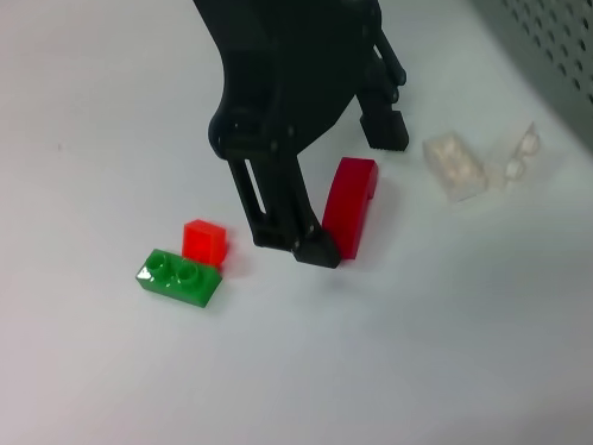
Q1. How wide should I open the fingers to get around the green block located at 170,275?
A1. 0.016 m

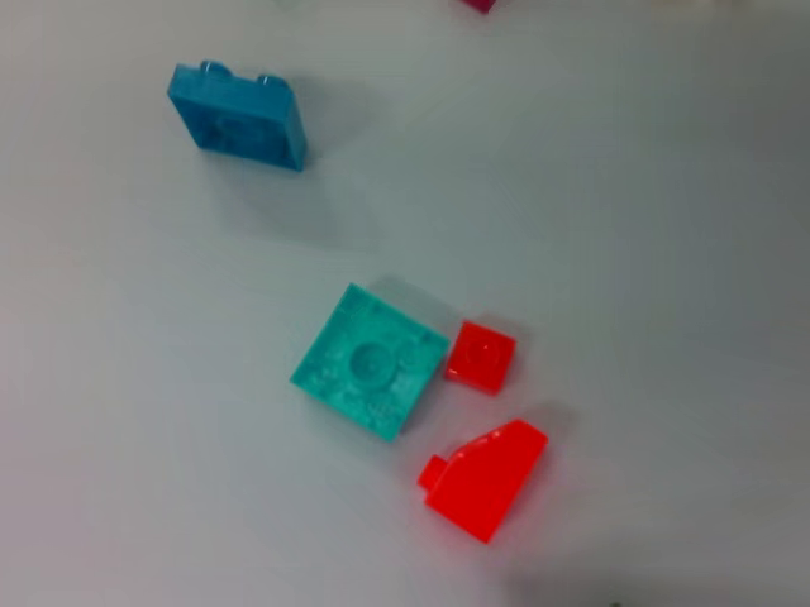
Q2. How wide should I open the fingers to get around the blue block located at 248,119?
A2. 0.035 m

